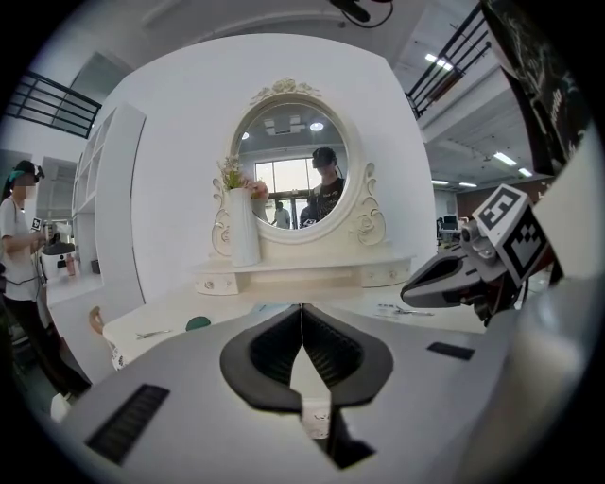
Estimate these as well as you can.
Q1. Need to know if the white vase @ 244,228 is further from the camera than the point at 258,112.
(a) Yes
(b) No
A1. b

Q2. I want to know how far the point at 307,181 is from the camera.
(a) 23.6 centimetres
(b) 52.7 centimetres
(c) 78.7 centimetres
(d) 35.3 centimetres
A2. b

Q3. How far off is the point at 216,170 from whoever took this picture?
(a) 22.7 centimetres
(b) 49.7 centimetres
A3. b

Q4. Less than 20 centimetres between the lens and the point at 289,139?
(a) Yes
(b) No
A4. b

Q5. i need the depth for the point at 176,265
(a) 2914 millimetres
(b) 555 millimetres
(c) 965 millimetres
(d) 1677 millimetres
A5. b

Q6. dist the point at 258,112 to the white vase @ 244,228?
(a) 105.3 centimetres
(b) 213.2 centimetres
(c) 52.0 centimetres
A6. c

